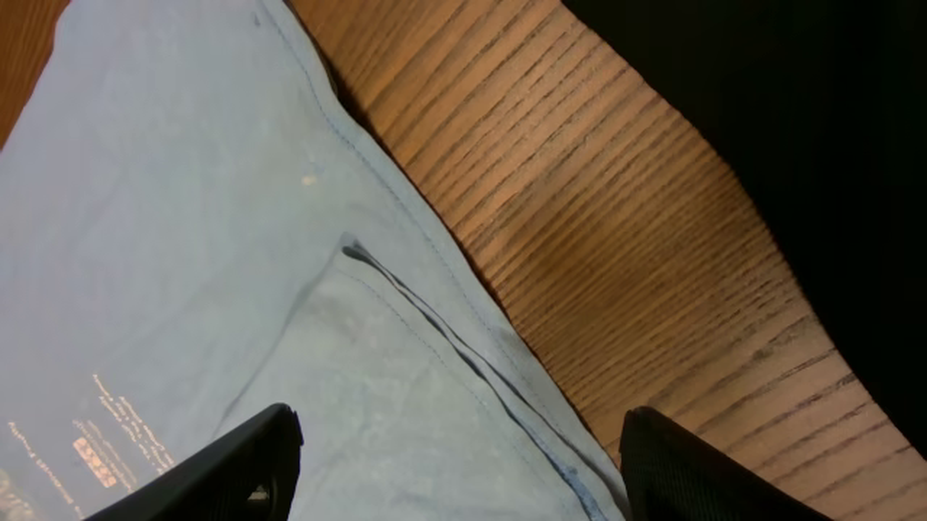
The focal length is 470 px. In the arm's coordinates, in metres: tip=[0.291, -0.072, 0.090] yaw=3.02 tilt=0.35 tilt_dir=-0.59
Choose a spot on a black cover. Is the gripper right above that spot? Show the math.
Black cover: at (790, 77)
Spot straight below the gripper: (539, 283)
Offset right in the image ≈ 0.072 m
Offset up in the image ≈ 0.074 m
Image right, in the arm's axes = (cos(yaw), sin(yaw)) = (cos(3.02), sin(3.02)) = (-0.993, 0.121)
Image up, in the arm's axes = (-sin(yaw), cos(yaw)) = (-0.121, -0.993)
Move = offset right × image right + offset up × image up = 0.072 × (-0.993, 0.121) + 0.074 × (-0.121, -0.993) = (-0.080, -0.065) m
Target = tip + move = (0.291, -0.072) + (-0.080, -0.065) = (0.211, -0.137) m
Distance to move = √((-0.080)² + (-0.065)²) = 0.103 m
Lined up (within 0.02 m)? 0.103 ≥ 0.02, so no
